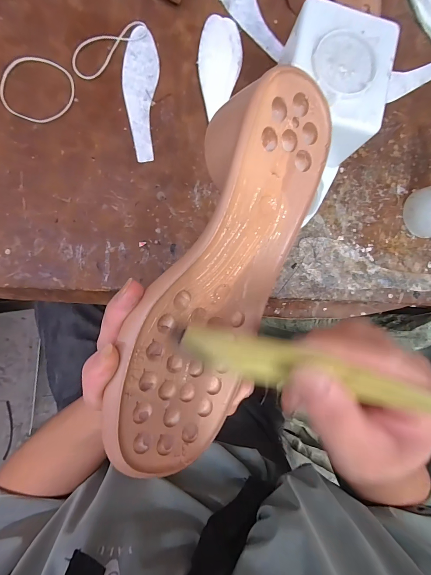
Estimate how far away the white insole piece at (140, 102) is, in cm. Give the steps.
Endpoints: (140, 23), (140, 162)
Actual size: about 17.7 cm
Size in the image = 162 - 23 = 139 px
Focal length: about 280 px
Depth = focal length * actual size / size in the image = 280 * 17.7 / 139 = 35.7 cm
